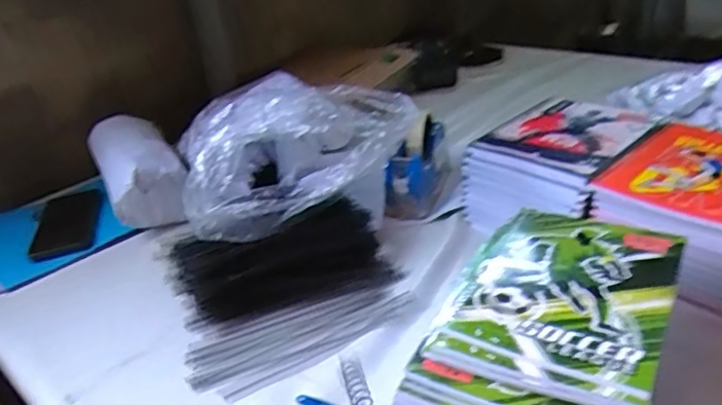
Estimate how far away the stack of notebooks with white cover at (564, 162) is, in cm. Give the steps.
Endpoints: (463, 160), (656, 124)
Physical size ≈ 24.1 cm
Apparent size = √((656 − 463)² + (160 − 124)²) = 196 px
Focal length ≈ 580 px
Depth = focal length × physical size / apparent size = 580 × 24.1 / 196 = 71.3 cm
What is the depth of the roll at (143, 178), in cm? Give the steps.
Endpoints: (120, 114), (163, 225)
Physical size ≈ 17.8 cm
Apparent size = √((163 − 120)² + (225 − 114)²) = 119 px
Depth = focal length × physical size / apparent size = 580 × 17.8 / 119 = 86.8 cm
